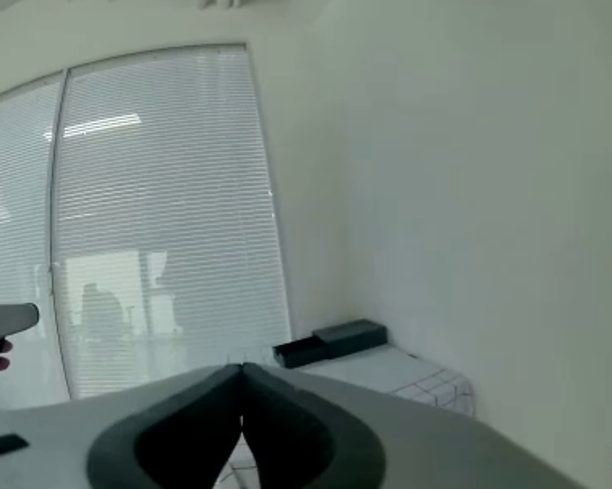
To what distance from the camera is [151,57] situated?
944 mm

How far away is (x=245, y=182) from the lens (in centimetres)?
102.9

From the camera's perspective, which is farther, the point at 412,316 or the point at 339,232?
the point at 339,232

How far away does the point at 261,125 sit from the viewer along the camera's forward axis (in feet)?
3.555

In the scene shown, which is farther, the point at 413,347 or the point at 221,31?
the point at 221,31

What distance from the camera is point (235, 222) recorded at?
0.995 m

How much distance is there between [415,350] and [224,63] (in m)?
1.524

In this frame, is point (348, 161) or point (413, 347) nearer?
point (413, 347)

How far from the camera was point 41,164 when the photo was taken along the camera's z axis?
69.3cm

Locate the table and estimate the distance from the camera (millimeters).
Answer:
(420,384), 568 millimeters

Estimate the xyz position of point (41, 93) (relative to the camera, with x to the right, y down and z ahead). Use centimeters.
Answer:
(-135.8, -86.0, 70.1)

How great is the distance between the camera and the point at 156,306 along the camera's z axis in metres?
0.842

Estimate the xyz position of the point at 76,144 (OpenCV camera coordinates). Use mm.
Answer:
(-1036, -487, 776)

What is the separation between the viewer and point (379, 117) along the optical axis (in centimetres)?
79.6

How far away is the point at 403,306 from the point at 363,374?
257 millimetres

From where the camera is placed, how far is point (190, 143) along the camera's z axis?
3.170ft

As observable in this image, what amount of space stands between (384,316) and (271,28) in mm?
1632

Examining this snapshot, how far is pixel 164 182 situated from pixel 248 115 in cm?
51.4
